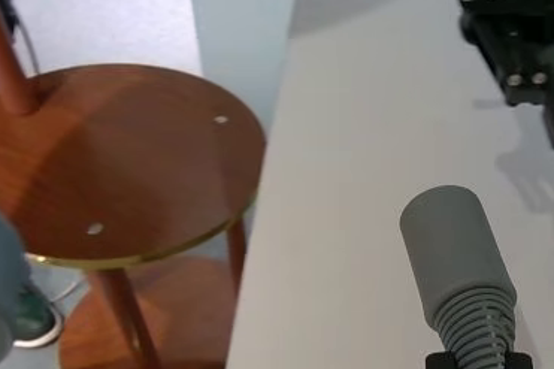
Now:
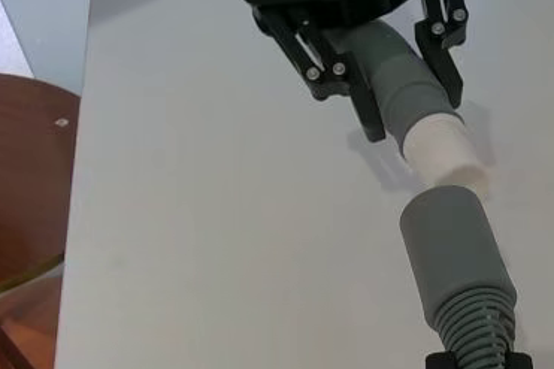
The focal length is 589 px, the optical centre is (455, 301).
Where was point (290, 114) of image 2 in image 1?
[458, 136]
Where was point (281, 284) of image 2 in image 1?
hidden
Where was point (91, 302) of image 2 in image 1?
[271, 278]
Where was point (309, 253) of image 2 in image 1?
hidden
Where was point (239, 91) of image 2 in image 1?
[414, 110]
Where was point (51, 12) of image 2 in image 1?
[231, 23]
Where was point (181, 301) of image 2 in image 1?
[348, 290]
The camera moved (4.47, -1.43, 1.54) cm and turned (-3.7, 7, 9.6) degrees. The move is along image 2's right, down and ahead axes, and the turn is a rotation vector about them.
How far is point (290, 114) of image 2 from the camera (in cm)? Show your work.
Match in image 1: (458, 136)
Lens distortion: small
Corrected for the turn = (458, 136) rotated by (3.7, -7, -9.6) degrees = (354, 100)
Shift in x = 354 - 290 = 64 px
Pixels from centre = 354 - 455 = -101 px
Depth = (focal length * move right - pixels from centre * move ahead) / shift = (589 * 4.47 - (-101) * 1.54) / 64 = (2632.83 - (-155.54)) / 64 = 2788.37 / 64 = 43.6 cm
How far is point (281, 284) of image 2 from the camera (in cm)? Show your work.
Match in image 1: hidden, so can't triangulate
Depth by eye ~ 34.0 cm
